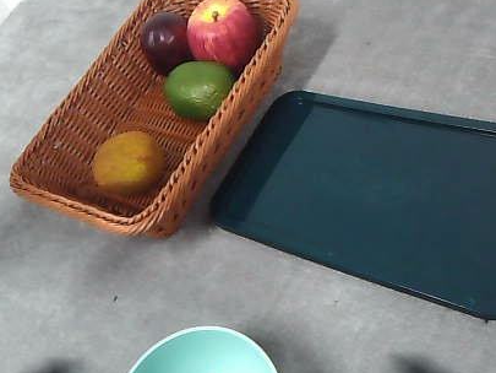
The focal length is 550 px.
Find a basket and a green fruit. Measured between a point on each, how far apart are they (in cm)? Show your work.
Basket: at (118, 97), depth ≈ 59.1 cm
Green fruit: at (196, 87), depth ≈ 51.3 cm
Offset across the image ≈ 9.0 cm
Depth offset = 59.1 - 51.3 = 7.8 cm
Straight-line distance = √(offset across the image² + depth offset²) = √(9.0² + 7.8²) = 11.9 cm
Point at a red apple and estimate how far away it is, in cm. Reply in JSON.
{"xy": [221, 26], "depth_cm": 52.0}
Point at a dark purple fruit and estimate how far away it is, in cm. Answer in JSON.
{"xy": [164, 33], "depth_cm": 55.8}
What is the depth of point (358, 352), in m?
0.395
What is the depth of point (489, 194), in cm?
41.9
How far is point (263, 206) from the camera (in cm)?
48.4
